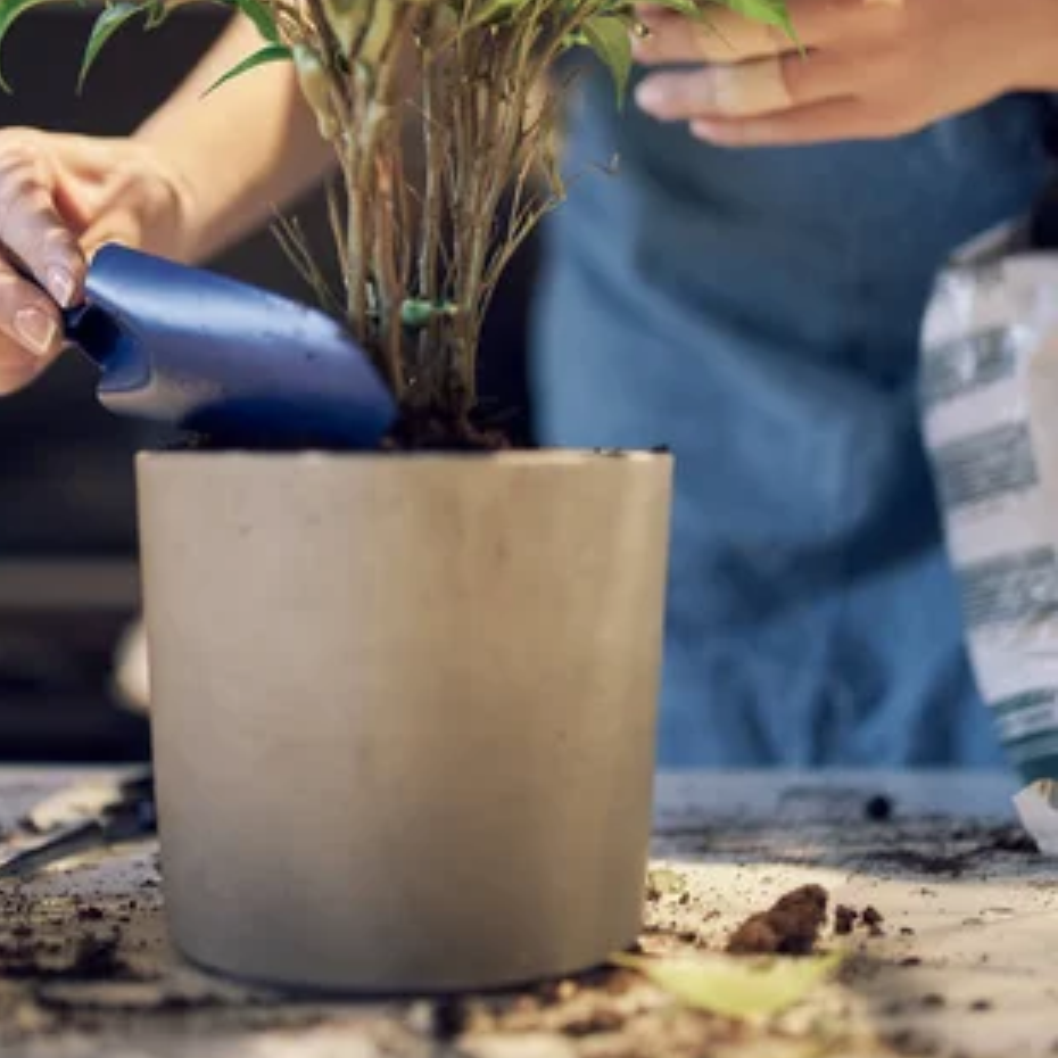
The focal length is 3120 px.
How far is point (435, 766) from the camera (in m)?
0.987
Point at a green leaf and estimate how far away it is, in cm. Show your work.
Location: (735, 981)
Edge pixels: (612, 960), (831, 977)
Apparent span = √((831 - 612)² + (977 - 960)²) = 220 px
Real span ≈ 7.0 cm
Depth = focal length · real span / apparent span = 3120 · 7.0 / 220 = 99.3 cm
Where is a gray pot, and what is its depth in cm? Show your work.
Location: (401, 708)
Edge pixels: (394, 988), (414, 455)
Apparent span = √((414 - 394)² + (988 - 455)²) = 533 px
Real span ≈ 17.0 cm
Depth = focal length · real span / apparent span = 3120 · 17.0 / 533 = 99.5 cm
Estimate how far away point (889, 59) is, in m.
1.339
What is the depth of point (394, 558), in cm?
97.6
